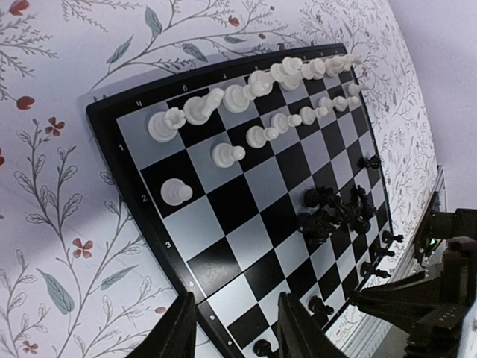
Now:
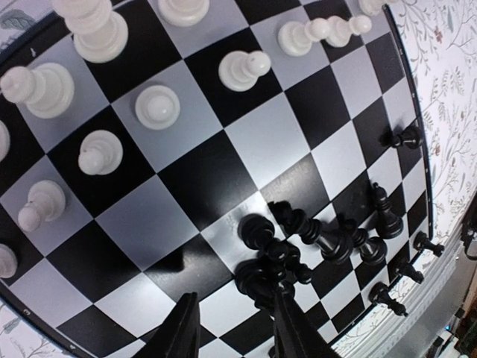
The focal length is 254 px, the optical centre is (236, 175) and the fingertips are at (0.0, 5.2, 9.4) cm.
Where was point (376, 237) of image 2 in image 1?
[362, 218]
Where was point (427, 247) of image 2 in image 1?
[392, 238]
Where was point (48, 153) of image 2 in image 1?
[227, 130]
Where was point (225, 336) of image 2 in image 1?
[288, 278]
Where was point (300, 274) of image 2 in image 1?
[333, 220]
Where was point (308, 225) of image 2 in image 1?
[334, 195]
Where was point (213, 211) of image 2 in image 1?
[294, 182]
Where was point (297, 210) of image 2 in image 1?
[328, 188]
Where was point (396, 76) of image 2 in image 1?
[364, 129]
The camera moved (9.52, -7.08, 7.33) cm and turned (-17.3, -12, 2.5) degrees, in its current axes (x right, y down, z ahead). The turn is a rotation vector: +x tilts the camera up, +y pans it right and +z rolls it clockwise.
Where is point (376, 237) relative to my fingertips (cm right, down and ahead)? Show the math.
Same point in image 1: (362, 218)
Lens distortion: large, but it mostly cancels out here
Without the rotation = (362, 218) rotated by (17.3, 12, -2.5) degrees = (437, 133)
Disparity in y = 133 - 237 = -104 px
Pixels from centre = 133 - 175 = -42 px
Depth = (focal length * move down - pixels from centre * move ahead) / disparity = (254 * (-7.08) - (-42) * 7.33) / (-104) = (-1798.32 - (-307.86)) / (-104) = -1490.46 / (-104) = 14.3 cm
Right of the camera ≈ 8.9 cm
Down from the camera ≈ 4.0 cm
Offset = (right, down, depth) - fingertips = (8.9, 4.0, 14.3) - (0.0, 5.2, 9.4) = (8.9, -1.2, 4.9) cm
If I closed now, would that point be between the fingertips? no
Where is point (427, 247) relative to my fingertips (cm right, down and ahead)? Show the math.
Same point in image 1: (392, 238)
Lens distortion: large, but it mostly cancels out here
Without the rotation = (392, 238) rotated by (17.3, 12, -2.5) degrees = (473, 155)
Disparity in y = 155 - 247 = -92 px
Pixels from centre = 155 - 175 = -20 px
Depth = (focal length * move down - pixels from centre * move ahead) / disparity = (254 * (-7.08) - (-20) * 7.33) / (-92) = (-1798.32 - (-146.6)) / (-92) = -1651.72 / (-92) = 18.0 cm
Right of the camera ≈ 17.3 cm
Down from the camera ≈ 6.5 cm
Offset = (right, down, depth) - fingertips = (17.3, 6.5, 18.0) - (0.0, 5.2, 9.4) = (17.3, 1.3, 8.6) cm
If I closed now, would that point be between the fingertips? no
